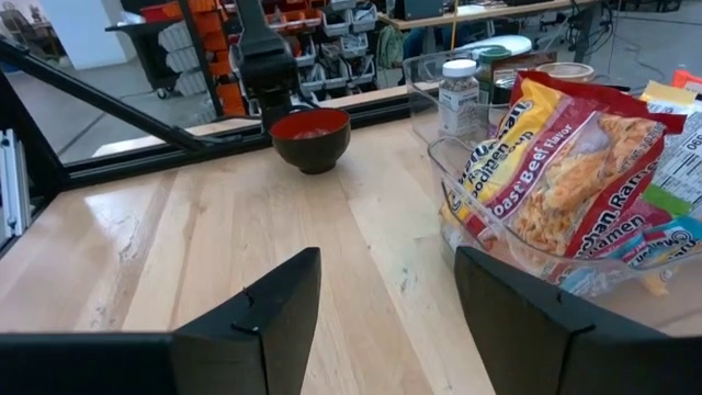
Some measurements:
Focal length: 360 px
Input: Within 2 cm, is the end effector aimed at the bowl at (325, 135)? Return a boolean.
Output: false
Input: how far is the spice jar at (459, 89) away from the gripper tips
Output: Something like 42.9 cm.
Input: How far must the end effector move forward until its tips are level with the bowl at (325, 135)?
Output: 35.8 cm ahead.
